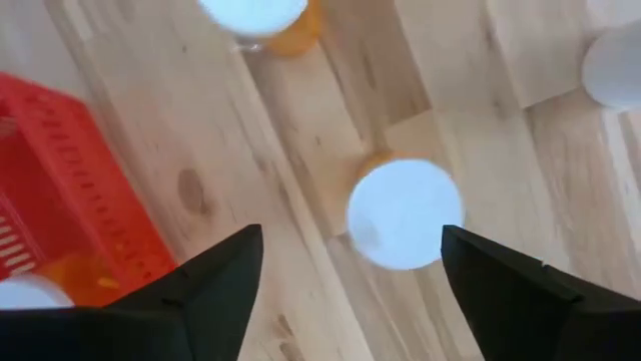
<question>For alignment with the bottle located at <276, 25>, would you move the gripper left or right?</question>
<answer>Left</answer>
<question>How do I get my jaws over to the round white cap located at <406, 202>? Need all three directions. Roughly is fine.</question>
<answer>21 millimetres to the right, 5 millimetres up and 18 millimetres forward</answer>
<question>I need the distance from the fingertips to the red basket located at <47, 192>. Roughly is fine.</question>
<answer>217 millimetres</answer>
<question>Along the approach direction, how far must the gripper still advance to reach the bottle located at <276, 25>? Roughly is fine.</question>
<answer>36 millimetres</answer>
<question>Compute the up-down displacement of the bottle located at <276, 25> from the gripper's pointing axis in the gripper frame. Roughly is fine.</question>
<answer>68 millimetres up</answer>
